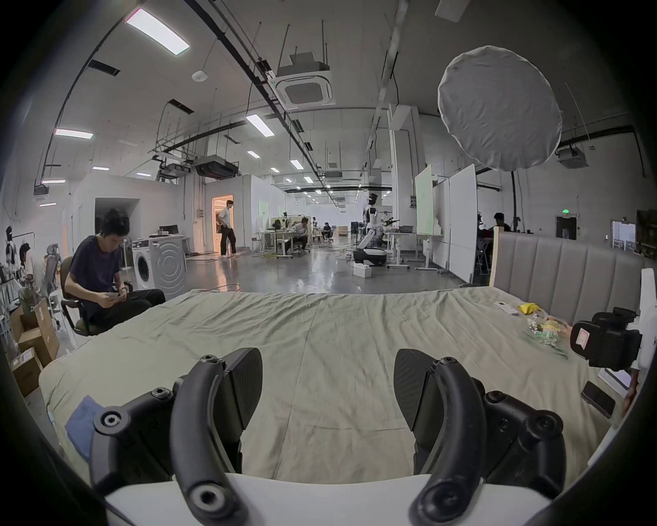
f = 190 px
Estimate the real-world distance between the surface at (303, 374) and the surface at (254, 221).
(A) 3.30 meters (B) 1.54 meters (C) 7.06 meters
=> C
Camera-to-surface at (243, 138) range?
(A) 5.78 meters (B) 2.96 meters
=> A
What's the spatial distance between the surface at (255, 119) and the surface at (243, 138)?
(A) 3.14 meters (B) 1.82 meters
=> A
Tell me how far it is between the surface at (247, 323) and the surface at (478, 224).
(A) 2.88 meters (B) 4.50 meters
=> A
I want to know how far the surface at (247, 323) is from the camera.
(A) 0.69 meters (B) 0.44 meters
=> A
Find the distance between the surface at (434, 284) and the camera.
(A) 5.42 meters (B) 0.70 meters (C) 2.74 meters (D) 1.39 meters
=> C
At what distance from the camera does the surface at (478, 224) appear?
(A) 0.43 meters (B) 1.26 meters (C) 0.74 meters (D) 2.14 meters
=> D
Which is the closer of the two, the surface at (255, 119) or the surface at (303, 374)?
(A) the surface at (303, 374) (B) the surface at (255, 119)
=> A
